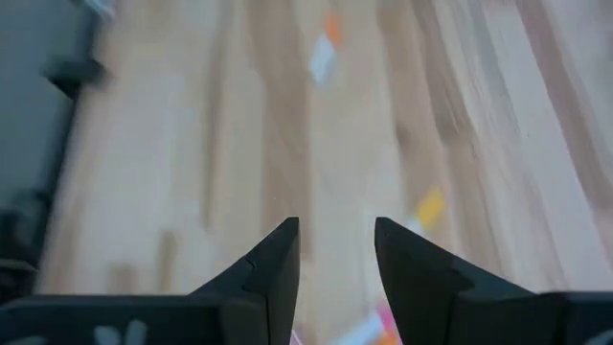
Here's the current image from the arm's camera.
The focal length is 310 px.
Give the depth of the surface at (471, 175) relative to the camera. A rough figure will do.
roughly 30 cm
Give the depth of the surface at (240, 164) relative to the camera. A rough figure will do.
roughly 30 cm
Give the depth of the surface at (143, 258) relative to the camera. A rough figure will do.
roughly 27 cm
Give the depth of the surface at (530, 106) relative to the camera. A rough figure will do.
roughly 33 cm
